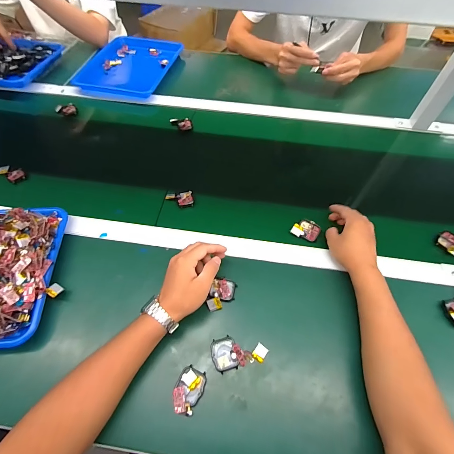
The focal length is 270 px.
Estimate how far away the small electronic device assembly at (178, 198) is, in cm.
57.1
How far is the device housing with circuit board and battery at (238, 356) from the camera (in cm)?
41.0
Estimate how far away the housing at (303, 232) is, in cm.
52.5
